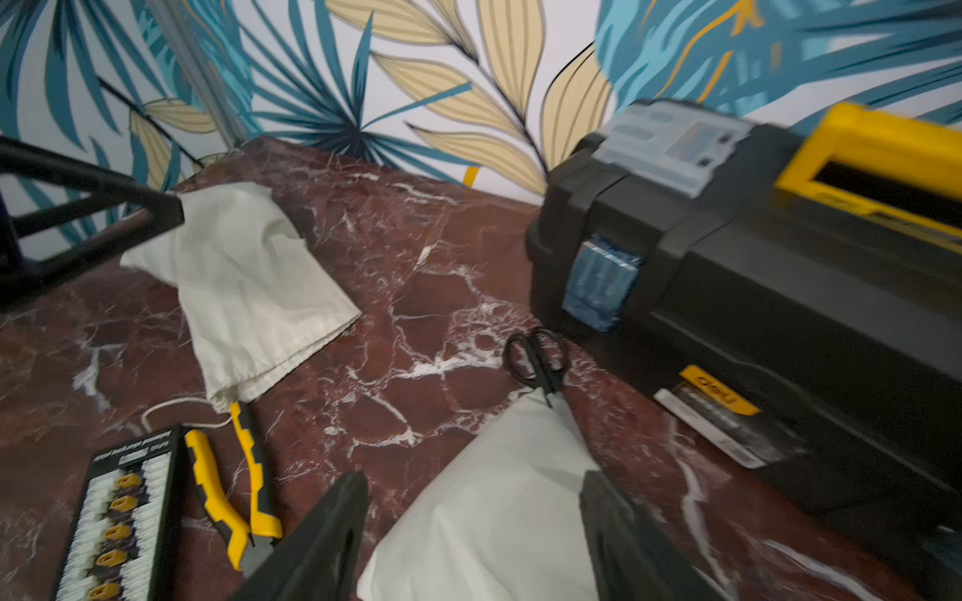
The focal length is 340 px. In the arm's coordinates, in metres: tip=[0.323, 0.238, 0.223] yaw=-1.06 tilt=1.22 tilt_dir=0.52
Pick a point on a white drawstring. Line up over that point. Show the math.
White drawstring: pixel (185, 399)
Where the gripper would land: (477, 564)
Offset right in the image ≈ -0.274 m
Offset up in the image ≈ 0.119 m
Image right, in the arm's axes = (cos(yaw), sin(yaw)) = (cos(-1.06), sin(-1.06)) = (0.489, -0.872)
Image up, in the arm's axes = (-sin(yaw), cos(yaw)) = (0.872, 0.489)
Move = offset right × image right + offset up × image up = -0.274 × (0.489, -0.872) + 0.119 × (0.872, 0.489) = (-0.030, 0.297) m
New position = tip + move = (0.323, 0.238) + (-0.030, 0.297) = (0.293, 0.535) m
Distance to move = √((-0.030)² + 0.297²) = 0.299 m
Already lined up (within 0.02 m)? 0.299 ≥ 0.02, so no
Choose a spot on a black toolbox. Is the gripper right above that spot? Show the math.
Black toolbox: pixel (803, 303)
Where the gripper would land: (477, 564)
Offset right in the image ≈ 0.188 m
Offset up in the image ≈ 0.104 m
Image right, in the arm's axes = (cos(yaw), sin(yaw)) = (cos(-1.06), sin(-1.06)) = (0.489, -0.872)
Image up, in the arm's axes = (-sin(yaw), cos(yaw)) = (0.872, 0.489)
Move = offset right × image right + offset up × image up = 0.188 × (0.489, -0.872) + 0.104 × (0.872, 0.489) = (0.183, -0.113) m
New position = tip + move = (0.323, 0.238) + (0.183, -0.113) = (0.506, 0.125) m
Distance to move = √(0.183² + (-0.113)²) = 0.215 m
Lined up (within 0.02 m)? 0.215 ≥ 0.02, so no
